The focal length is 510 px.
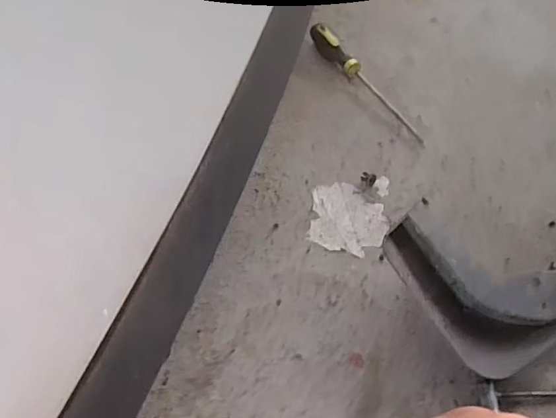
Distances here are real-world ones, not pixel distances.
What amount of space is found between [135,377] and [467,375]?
1.609ft

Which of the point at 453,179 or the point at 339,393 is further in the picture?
the point at 453,179

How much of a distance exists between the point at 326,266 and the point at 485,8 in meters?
0.49

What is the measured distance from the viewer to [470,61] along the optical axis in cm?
76.9

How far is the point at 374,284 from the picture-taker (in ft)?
2.03

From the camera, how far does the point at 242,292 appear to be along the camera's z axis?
61.5cm

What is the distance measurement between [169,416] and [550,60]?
71.2 cm

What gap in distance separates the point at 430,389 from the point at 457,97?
40.8 cm

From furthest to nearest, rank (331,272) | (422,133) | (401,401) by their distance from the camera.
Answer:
1. (422,133)
2. (331,272)
3. (401,401)

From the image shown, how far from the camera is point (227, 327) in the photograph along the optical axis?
1.945 feet

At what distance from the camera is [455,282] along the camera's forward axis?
0.56 m

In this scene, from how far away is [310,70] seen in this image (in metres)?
0.78

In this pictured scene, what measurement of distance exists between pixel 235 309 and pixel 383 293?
0.587 feet

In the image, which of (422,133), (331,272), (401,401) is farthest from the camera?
(422,133)

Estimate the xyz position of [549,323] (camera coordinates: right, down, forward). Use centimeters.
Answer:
(30.7, 12.9, 57.6)

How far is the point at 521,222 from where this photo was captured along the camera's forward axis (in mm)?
649

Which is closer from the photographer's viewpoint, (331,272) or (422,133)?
(331,272)

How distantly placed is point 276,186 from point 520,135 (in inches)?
13.67

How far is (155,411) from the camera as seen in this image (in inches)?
21.77

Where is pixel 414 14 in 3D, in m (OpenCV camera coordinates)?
(0.218, -0.310, 0.813)

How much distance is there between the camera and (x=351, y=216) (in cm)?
65.8

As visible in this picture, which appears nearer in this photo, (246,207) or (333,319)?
(333,319)

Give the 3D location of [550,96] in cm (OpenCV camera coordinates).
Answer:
(39.2, -16.2, 73.2)
